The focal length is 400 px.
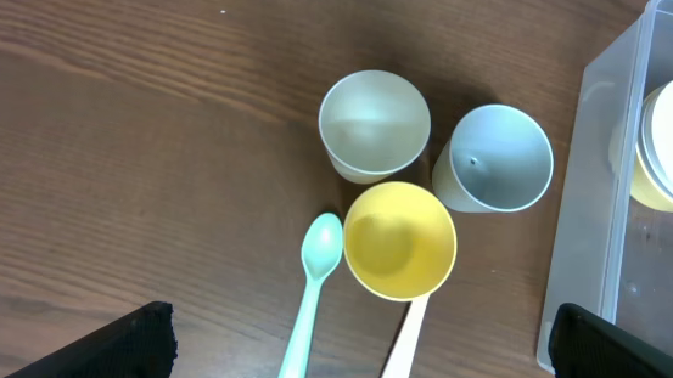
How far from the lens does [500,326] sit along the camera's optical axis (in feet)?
1.082

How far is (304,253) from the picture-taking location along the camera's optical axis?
1.079ft

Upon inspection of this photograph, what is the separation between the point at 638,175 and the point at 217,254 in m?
0.362

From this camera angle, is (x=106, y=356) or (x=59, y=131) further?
(x=59, y=131)

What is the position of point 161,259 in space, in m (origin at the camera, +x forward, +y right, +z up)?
(0.328, -0.142, -0.057)

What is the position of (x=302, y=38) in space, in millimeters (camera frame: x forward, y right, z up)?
(373, -32, 143)

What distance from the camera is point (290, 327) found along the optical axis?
322mm

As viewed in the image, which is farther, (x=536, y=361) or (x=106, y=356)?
(x=536, y=361)

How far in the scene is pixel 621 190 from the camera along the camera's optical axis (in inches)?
10.14

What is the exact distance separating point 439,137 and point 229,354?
0.257 meters

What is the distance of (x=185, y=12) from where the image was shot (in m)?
0.373

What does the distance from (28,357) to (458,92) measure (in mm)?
417

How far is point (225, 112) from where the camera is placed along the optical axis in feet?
1.166

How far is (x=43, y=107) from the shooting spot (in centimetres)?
34.8

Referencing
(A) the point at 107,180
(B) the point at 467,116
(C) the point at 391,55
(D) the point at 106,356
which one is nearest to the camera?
(D) the point at 106,356

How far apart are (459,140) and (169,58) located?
267mm

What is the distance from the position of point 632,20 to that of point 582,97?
0.121m

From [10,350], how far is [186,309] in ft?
0.428

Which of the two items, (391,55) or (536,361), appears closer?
(536,361)

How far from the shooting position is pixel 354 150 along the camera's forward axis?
35.0 cm

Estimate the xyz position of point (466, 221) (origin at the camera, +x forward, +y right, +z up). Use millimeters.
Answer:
(346, 116, -29)

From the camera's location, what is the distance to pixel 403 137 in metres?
0.313

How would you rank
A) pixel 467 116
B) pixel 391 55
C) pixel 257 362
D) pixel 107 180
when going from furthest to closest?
pixel 391 55, pixel 107 180, pixel 257 362, pixel 467 116
